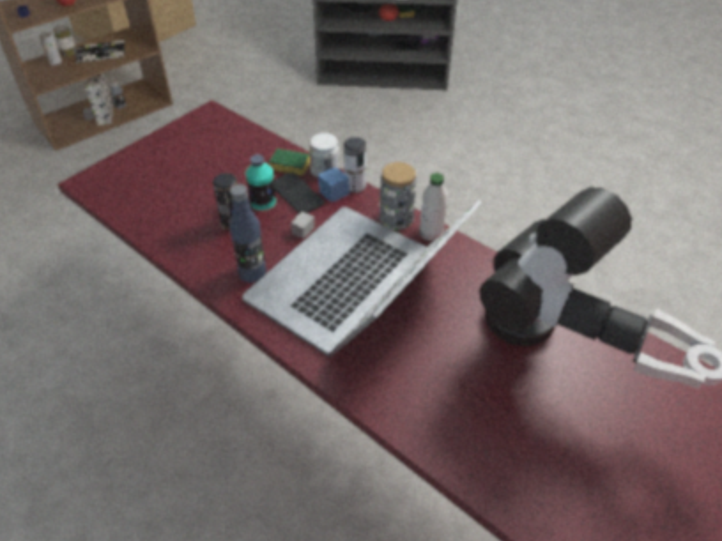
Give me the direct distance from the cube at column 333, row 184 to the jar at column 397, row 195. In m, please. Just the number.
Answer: 0.18
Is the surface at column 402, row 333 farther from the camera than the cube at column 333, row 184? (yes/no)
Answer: No
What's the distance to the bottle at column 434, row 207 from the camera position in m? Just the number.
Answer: 1.36
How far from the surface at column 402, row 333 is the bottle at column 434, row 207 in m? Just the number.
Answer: 0.28
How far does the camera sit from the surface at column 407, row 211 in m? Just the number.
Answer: 1.42
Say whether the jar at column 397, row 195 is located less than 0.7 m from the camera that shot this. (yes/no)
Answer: No
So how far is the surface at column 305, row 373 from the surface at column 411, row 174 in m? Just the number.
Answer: 0.48
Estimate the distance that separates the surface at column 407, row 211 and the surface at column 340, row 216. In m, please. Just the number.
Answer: 0.16
